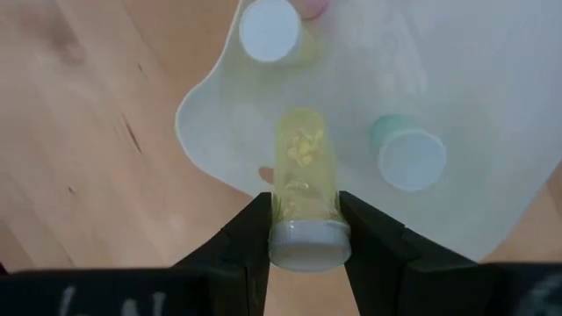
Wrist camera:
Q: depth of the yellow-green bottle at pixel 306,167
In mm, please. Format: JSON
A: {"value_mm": 108}
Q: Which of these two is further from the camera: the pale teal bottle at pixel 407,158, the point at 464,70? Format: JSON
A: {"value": "point at 464,70"}
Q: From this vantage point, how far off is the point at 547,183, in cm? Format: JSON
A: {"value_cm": 16.8}
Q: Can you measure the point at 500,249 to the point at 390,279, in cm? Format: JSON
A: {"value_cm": 16.6}
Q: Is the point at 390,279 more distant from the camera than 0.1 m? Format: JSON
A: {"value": false}
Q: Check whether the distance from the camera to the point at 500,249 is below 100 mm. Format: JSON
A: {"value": false}
